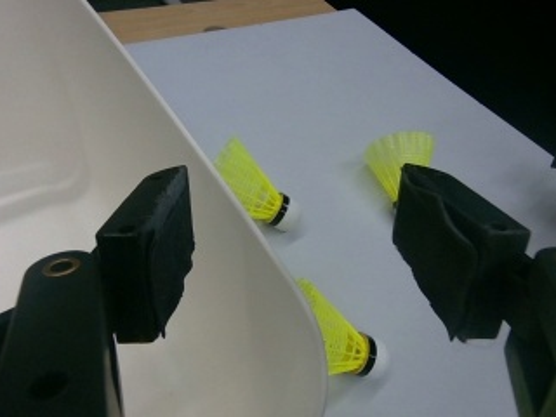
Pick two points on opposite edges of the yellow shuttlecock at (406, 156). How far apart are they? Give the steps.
Physical size ≈ 5.8 cm
Edge pixels: (377, 176), (432, 139)
Size in pixels = √((432 − 377)² + (176 − 139)²) = 66 px
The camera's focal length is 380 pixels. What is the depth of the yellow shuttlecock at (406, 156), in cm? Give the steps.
Distance = focal length × physical size / size in pixels = 380 × 5.8 / 66 = 33.4 cm
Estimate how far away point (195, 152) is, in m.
0.13
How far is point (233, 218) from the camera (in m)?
0.12
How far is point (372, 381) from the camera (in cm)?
25.2
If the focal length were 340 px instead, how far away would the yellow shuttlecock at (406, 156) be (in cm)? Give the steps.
Distance = focal length × physical size / size in pixels = 340 × 5.8 / 66 = 29.9 cm
